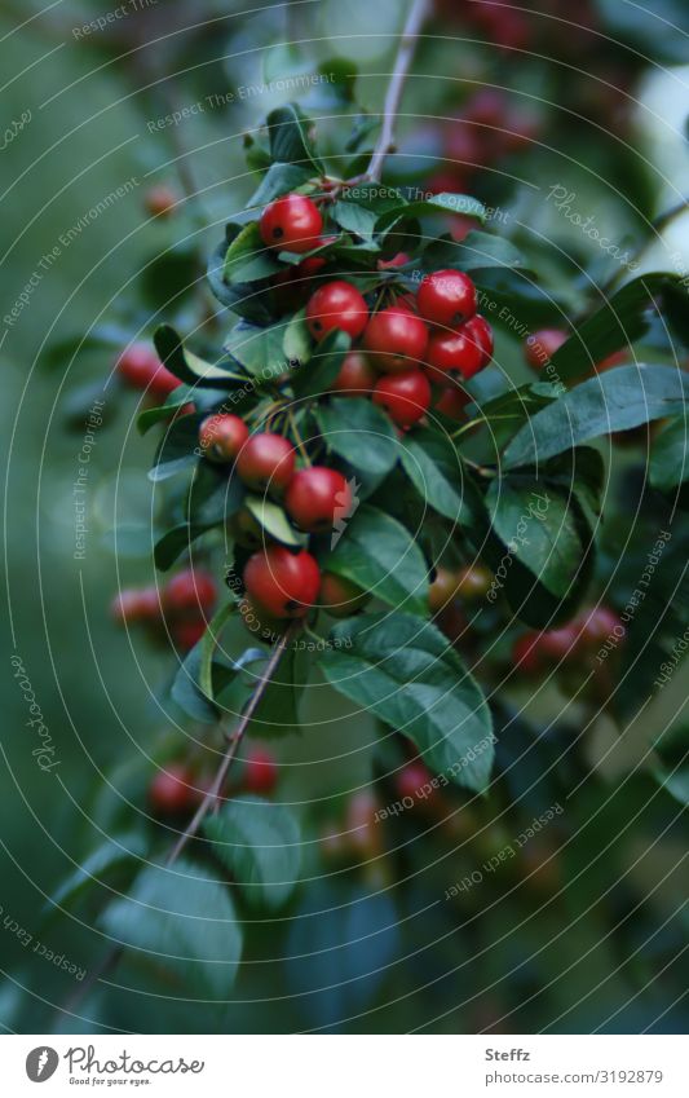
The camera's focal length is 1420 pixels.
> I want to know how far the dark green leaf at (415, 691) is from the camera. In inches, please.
Estimated at 10.7 in.
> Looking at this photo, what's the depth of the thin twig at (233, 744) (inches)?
Maybe 11.9 in.
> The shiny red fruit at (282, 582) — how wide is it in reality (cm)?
I'd estimate 1.4 cm.
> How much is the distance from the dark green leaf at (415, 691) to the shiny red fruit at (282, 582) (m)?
Close to 0.034 m.
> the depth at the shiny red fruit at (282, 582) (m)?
Close to 0.266 m.
